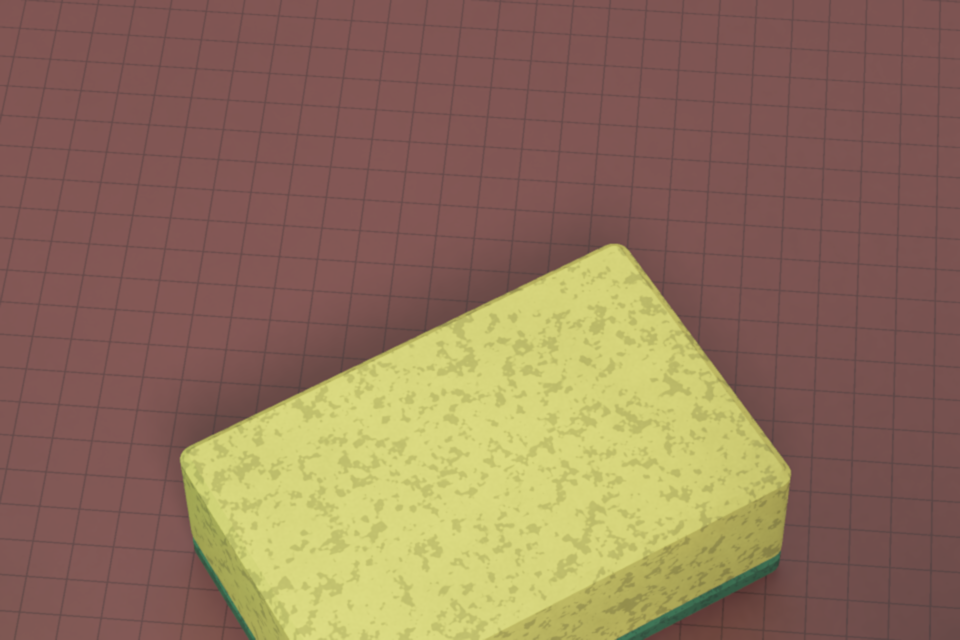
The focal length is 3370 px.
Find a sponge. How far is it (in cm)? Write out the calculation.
Position in the image: (498, 479)
Opposite edges: (242, 627), (731, 390)
Size in pixels = sqrt((731 - 242)^2 + (627 - 390)^2) = 543 px
Physical size ≈ 11.8 cm
Depth = focal length * physical size / size in pixels = 3370 * 11.8 / 543 = 73.2 cm
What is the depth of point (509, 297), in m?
0.740
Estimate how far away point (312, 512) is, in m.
0.709
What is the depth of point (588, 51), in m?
0.829
